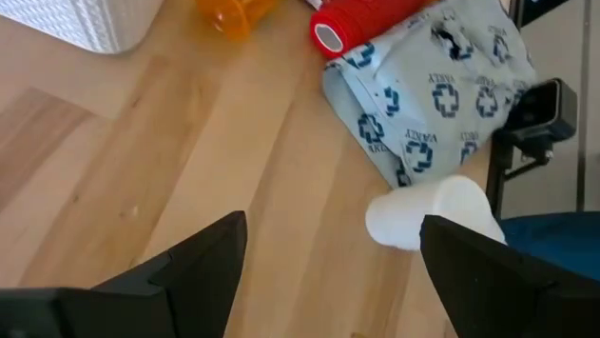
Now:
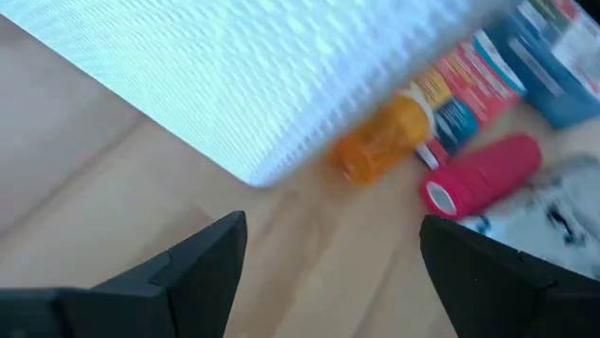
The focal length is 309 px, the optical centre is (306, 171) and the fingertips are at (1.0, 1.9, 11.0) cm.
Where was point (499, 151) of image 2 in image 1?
out of view
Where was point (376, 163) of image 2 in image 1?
[251, 10]
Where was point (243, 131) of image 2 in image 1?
out of view
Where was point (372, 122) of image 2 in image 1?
out of view
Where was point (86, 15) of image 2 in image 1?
out of view
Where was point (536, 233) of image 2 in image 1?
[423, 52]
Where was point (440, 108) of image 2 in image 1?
out of view
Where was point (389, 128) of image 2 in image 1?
out of view
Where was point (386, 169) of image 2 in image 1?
[266, 16]
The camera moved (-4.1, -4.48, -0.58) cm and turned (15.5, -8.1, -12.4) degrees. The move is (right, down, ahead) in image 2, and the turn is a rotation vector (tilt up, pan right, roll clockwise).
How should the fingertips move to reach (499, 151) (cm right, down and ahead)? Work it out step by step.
In image 1: out of view, so can't triangulate
Depth ≈ 24.2 cm
Right of the camera ≈ 15.3 cm
Down from the camera ≈ -1.5 cm
From the fingertips = (right, down, depth) − fingertips = (15.3, -1.5, 24.2) − (1.0, 1.9, 11.0) = (14.3, -3.4, 13.2) cm
Is that point where the fingertips would close? no
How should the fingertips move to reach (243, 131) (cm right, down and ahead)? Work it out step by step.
In image 1: out of view, so can't triangulate
Depth ≈ 15.4 cm
Right of the camera = (x − centre x) × depth / focal length = (243 − 306) × 15.4 / 309 = -3.1 cm
Down from the camera = (y − centre y) × depth / focal length = (131 − 171) × 15.4 / 309 = -2.0 cm
From the fingertips = (right, down, depth) − fingertips = (-3.1, -2.0, 15.4) − (1.0, 1.9, 11.0) = (-4.1, -3.9, 4.4) cm
Is that point where the fingertips would close? no
